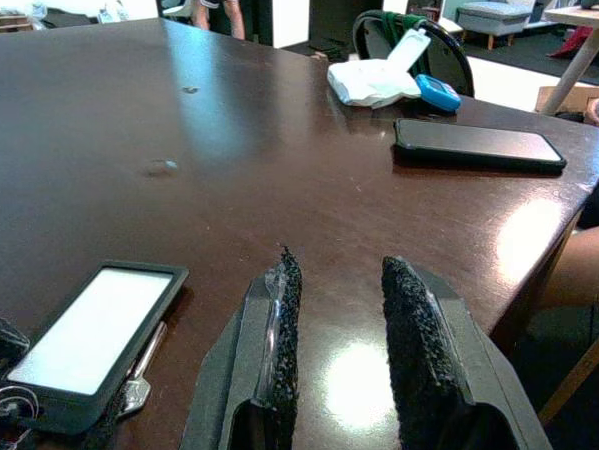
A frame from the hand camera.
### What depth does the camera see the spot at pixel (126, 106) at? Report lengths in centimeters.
Approximately 53.2 centimeters

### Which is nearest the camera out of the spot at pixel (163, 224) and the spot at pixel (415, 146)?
The spot at pixel (163, 224)

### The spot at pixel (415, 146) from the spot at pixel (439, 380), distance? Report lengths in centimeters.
Approximately 35.6 centimeters

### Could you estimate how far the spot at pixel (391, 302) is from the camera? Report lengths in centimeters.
Approximately 10.1 centimeters

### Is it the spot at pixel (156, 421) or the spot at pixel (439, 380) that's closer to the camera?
The spot at pixel (439, 380)

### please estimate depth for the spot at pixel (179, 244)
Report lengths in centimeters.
Approximately 29.2 centimeters

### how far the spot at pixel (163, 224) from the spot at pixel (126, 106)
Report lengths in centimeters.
Approximately 29.4 centimeters

